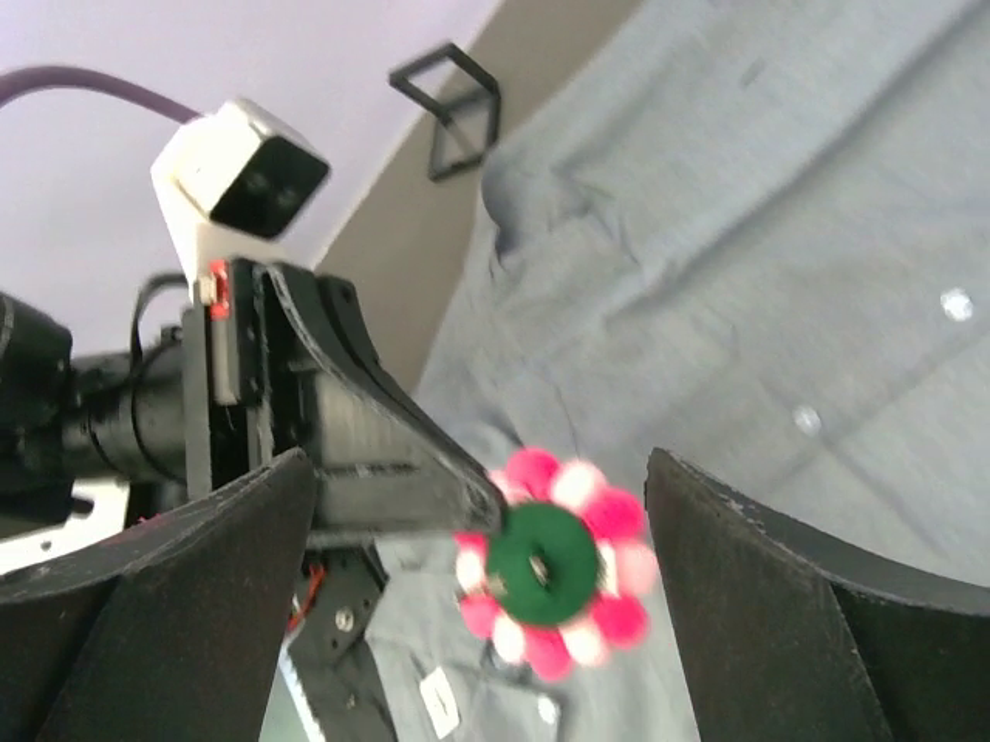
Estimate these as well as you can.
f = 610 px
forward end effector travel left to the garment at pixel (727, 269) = 20.3 cm
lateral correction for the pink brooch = right 2.1 cm
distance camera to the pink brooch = 18.9 cm
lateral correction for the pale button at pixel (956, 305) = right 23.0 cm
